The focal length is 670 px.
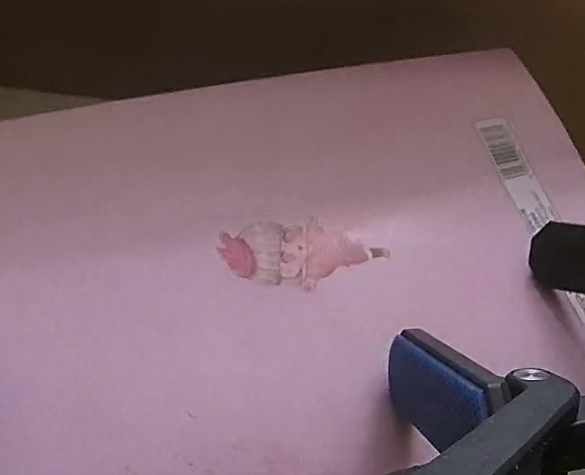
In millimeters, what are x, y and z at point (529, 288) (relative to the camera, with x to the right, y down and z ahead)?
(66, 15, 184)

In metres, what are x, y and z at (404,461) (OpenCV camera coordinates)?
(0.027, 0.052, 0.153)

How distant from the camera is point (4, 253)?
6.36 inches

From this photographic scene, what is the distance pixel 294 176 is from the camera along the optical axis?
0.607 feet

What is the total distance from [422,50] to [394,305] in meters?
0.109

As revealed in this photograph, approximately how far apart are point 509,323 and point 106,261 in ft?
0.346

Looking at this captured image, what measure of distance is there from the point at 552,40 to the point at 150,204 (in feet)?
0.526

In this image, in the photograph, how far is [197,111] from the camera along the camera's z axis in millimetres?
192

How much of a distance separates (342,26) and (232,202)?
0.297 feet

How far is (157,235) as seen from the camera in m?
0.170

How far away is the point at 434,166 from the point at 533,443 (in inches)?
4.79

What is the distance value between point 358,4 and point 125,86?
94 mm

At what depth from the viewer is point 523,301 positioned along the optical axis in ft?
0.594

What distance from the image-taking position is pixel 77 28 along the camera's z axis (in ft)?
0.750

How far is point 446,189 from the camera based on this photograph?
19.5cm

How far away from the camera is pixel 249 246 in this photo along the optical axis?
0.172 m

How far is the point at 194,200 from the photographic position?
0.176 meters

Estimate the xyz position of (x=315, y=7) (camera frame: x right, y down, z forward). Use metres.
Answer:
(0.009, -0.077, 0.225)
